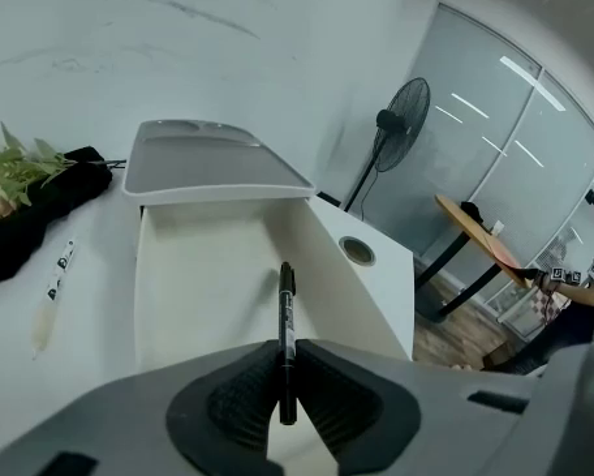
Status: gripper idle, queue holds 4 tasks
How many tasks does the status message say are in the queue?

4 tasks

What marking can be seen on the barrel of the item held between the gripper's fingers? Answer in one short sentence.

It has pale printed lettering on a dark barrel.

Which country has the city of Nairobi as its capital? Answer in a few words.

Kenya

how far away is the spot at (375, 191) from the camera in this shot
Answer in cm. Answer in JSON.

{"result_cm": 206.0}

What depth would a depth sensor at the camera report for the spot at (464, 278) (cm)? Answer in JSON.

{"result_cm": 194.9}

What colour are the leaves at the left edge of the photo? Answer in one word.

Green

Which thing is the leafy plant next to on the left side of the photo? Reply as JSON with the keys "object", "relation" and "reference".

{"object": "leafy plant", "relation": "next to", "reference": "black cloth-like item"}

